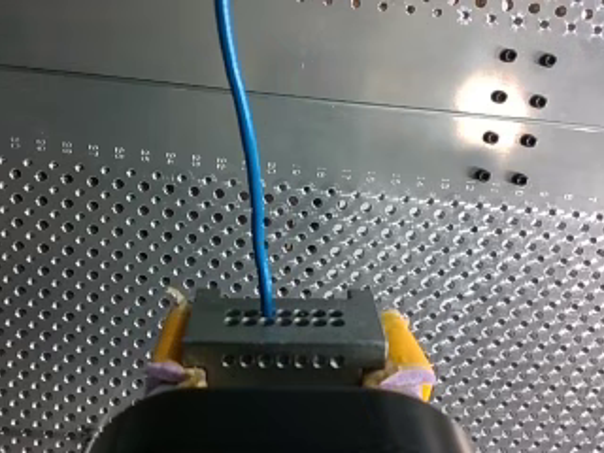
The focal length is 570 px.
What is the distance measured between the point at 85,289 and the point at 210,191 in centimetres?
13.7

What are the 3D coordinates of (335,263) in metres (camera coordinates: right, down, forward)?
(0.028, 0.031, 0.476)

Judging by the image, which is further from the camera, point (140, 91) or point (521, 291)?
point (521, 291)

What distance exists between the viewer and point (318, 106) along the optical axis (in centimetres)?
43.8

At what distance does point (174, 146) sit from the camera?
441 mm

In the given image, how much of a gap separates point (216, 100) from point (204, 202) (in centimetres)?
8.2

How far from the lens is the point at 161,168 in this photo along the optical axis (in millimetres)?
446

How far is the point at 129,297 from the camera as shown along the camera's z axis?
1.559 ft

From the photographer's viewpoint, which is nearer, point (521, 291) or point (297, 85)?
point (297, 85)

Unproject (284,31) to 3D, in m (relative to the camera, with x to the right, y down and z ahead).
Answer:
(-0.013, -0.143, 0.422)

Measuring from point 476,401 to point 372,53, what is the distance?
0.319 meters

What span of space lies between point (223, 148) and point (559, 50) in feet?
0.858

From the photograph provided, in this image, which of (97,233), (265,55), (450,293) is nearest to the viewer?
(265,55)

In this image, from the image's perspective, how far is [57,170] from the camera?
442mm

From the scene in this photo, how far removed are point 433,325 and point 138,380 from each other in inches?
10.45

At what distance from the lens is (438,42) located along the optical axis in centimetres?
43.0

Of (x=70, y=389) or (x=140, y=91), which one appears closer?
(x=140, y=91)

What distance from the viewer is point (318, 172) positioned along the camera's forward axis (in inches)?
17.84

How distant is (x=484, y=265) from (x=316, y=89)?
0.663 ft

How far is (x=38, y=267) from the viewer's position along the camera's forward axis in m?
0.463

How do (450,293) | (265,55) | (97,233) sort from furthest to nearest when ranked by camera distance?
(450,293)
(97,233)
(265,55)

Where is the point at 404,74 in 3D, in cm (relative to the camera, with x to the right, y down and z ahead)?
(7.7, -11.4, 43.5)

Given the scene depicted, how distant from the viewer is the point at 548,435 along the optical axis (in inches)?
21.06
